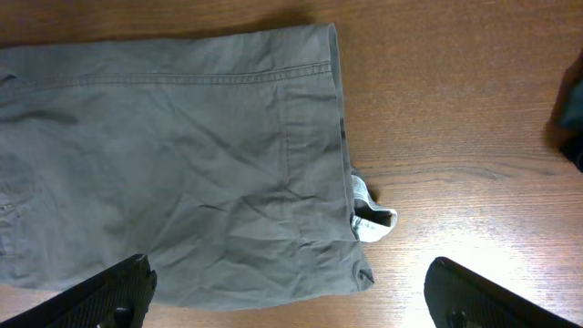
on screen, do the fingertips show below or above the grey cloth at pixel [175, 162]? Below.
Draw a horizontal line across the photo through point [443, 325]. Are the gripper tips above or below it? Above.
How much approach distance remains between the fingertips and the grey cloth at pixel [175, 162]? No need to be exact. 23 cm forward.
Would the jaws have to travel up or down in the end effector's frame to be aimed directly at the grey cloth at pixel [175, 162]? Down.
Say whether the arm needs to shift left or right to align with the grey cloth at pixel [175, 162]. left
